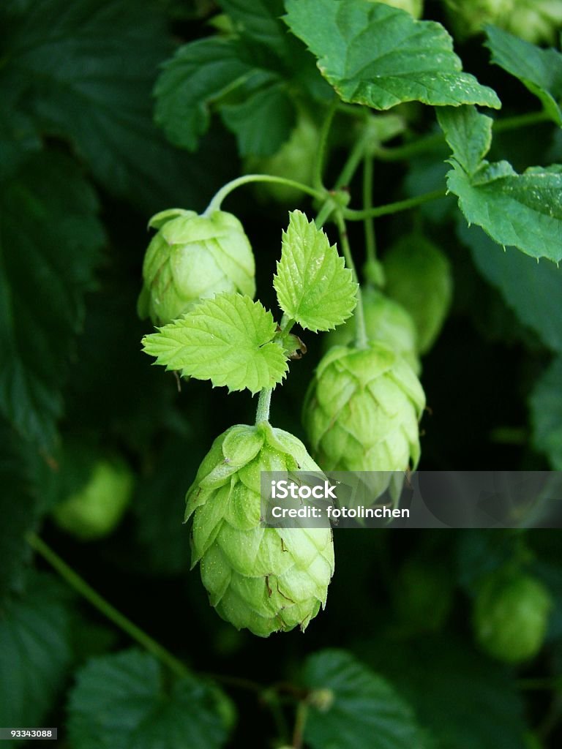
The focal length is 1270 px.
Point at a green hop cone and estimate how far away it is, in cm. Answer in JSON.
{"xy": [252, 549], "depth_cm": 24.1}
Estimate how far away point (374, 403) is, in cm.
27.8
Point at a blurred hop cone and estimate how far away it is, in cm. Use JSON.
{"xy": [192, 262], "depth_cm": 26.7}
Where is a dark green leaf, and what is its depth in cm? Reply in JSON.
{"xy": [196, 88], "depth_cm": 34.3}
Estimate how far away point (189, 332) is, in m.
0.249
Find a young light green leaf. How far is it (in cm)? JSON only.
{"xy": [222, 344], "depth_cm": 25.2}
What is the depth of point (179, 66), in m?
0.342
